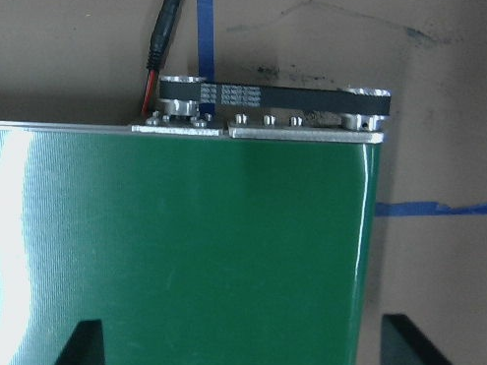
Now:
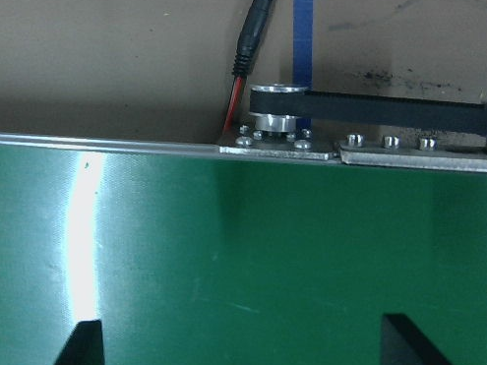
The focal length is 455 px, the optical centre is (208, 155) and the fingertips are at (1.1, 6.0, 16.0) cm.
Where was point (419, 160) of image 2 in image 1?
[288, 134]
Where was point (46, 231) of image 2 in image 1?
out of view
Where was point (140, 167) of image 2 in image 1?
[61, 144]
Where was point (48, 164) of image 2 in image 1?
out of view
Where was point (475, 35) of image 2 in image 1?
[342, 38]
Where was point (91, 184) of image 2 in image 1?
[20, 161]
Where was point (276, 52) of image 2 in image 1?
[184, 50]
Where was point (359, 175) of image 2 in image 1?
[243, 147]
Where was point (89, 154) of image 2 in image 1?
[16, 134]
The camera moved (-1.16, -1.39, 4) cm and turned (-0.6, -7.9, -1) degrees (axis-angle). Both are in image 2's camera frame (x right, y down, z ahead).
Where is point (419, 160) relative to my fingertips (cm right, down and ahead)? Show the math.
Match in image 1: (288, 134)
Lens distortion: small
With the camera's turn undone = (288, 134) rotated by (0.6, 7.9, 1) degrees = (355, 130)
Disparity in x = 355 − 419 = -64 px
Pixels from centre = 355 − 208 = 147 px
Depth = (focal length × move right − pixels from centre × move ahead) / disparity = (455 × (-1.16) − 147 × 4) / (-64) = (-527.8 − 588) / (-64) = -1115.8 / (-64) = 17.4 cm
Right of the camera = (x − centre x) × depth / focal length = (419 − 208) × 17.4 / 455 = 8.1 cm
Down from the camera = (y − centre y) × depth / focal length = (160 − 155) × 17.4 / 455 = 0.2 cm
Offset = (right, down, depth) − fingertips = (8.1, 0.2, 17.4) − (1.1, 6.0, 16.0) = (7.0, -5.8, 1.4) cm
Between the fingers? no
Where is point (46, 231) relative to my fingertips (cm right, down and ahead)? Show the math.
Match in image 1: out of view, so can't triangulate
Depth ≈ 20.9 cm
Right of the camera = (x − centre x) × depth / focal length = (46 − 208) × 20.9 / 455 = -7.4 cm
Down from the camera = (y − centre y) × depth / focal length = (231 − 155) × 20.9 / 455 = 3.5 cm
Offset = (right, down, depth) − fingertips = (-7.4, 3.5, 20.9) − (1.1, 6.0, 16.0) = (-8.5, -2.5, 4.9) cm
Between the fingers? no
